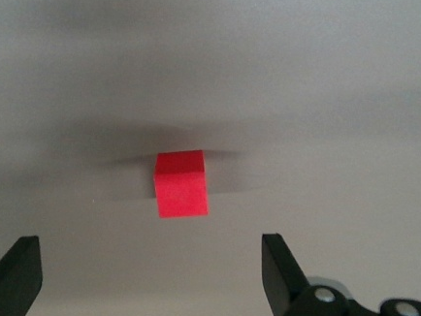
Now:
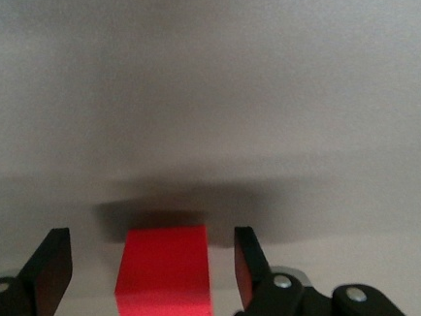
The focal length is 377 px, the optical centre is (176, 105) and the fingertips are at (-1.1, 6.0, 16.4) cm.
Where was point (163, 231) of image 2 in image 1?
[178, 153]
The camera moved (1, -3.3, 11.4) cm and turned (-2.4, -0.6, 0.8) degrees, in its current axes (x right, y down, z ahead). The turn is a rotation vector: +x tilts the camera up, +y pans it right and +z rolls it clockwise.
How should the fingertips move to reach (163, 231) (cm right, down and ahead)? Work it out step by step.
Same point in image 1: (178, 153)
Lens distortion: small
With the camera's turn undone = (178, 153) rotated by (2.4, 0.6, -0.8) degrees = (182, 137)
Shift in y = 137 - 231 = -94 px
Pixels from centre = 137 - 105 = 32 px
Depth = (focal length · move down - pixels from centre · move ahead) / shift = (377 · (-3.3) - 32 · 11.4) / (-94) = (-1244.1 - 364.8) / (-94) = -1608.9 / (-94) = 17.1 cm
Right of the camera = (x - centre x) · depth / focal length = (163 - 176) · 17.1 / 377 = -0.6 cm
Down from the camera = (y - centre y) · depth / focal length = (231 - 105) · 17.1 / 377 = 5.7 cm
Offset = (right, down, depth) - fingertips = (-0.6, 5.7, 17.1) - (-1.1, 6.0, 16.4) = (0.5, -0.3, 0.7) cm
Would the fingertips close on that exact spot? maybe
